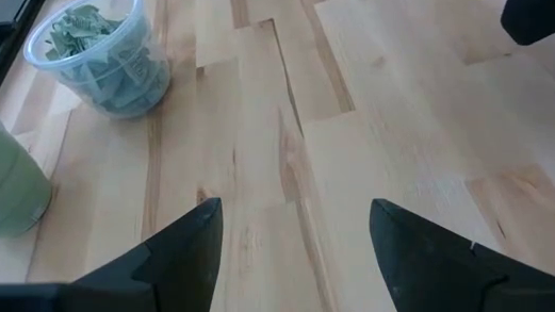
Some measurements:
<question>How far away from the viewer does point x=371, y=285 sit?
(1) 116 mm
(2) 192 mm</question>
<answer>(2) 192 mm</answer>
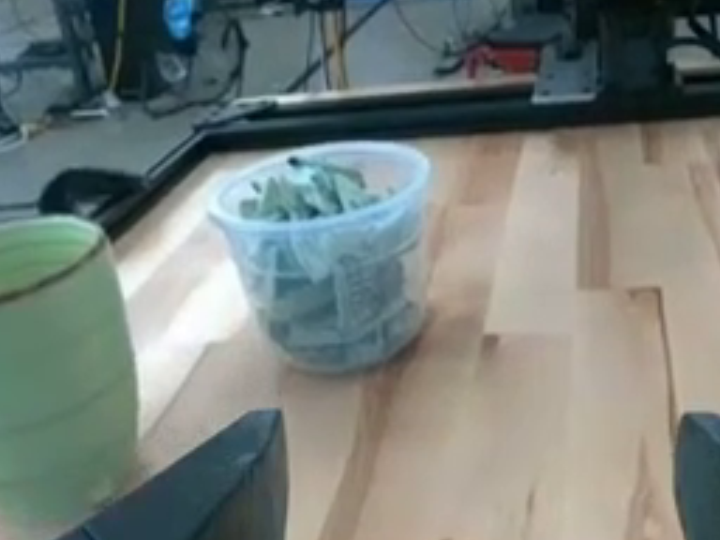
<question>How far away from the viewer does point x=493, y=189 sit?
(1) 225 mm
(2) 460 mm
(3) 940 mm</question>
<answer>(2) 460 mm</answer>
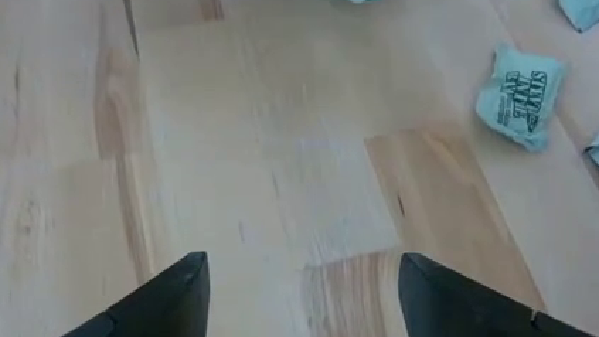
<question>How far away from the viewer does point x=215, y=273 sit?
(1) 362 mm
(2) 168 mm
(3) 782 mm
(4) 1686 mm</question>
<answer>(2) 168 mm</answer>
